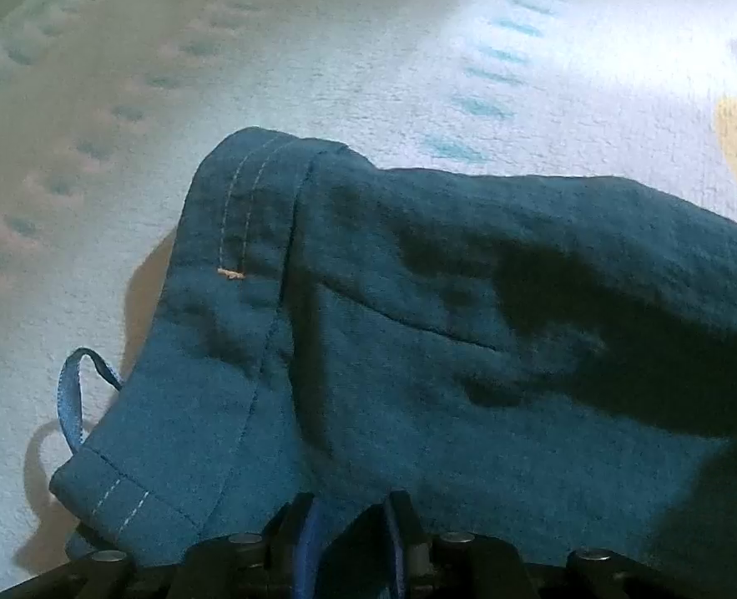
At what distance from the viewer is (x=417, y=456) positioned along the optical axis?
0.467ft

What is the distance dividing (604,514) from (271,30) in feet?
0.845

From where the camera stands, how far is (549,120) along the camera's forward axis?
0.237 metres

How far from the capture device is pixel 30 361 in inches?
7.50

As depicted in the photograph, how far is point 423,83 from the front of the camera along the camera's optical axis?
9.95 inches

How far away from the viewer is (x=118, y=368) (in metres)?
0.187

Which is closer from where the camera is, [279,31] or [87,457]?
[87,457]

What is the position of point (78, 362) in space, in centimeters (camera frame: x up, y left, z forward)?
(-1.9, 9.3, 18.5)

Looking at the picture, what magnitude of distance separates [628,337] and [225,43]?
234 mm

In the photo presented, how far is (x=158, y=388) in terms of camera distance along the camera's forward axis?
0.149 metres

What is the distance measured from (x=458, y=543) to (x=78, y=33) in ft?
1.095

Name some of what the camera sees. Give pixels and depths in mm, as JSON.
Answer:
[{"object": "pale blanket", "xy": [275, 88], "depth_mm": 257}]

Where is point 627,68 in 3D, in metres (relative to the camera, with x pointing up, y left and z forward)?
(0.108, -0.118, 0.256)

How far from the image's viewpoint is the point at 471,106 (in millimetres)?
243

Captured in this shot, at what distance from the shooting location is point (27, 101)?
27.2 cm

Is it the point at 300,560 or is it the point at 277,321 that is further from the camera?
the point at 277,321

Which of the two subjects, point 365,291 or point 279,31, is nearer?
point 365,291

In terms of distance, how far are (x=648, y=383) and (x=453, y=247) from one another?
0.192ft
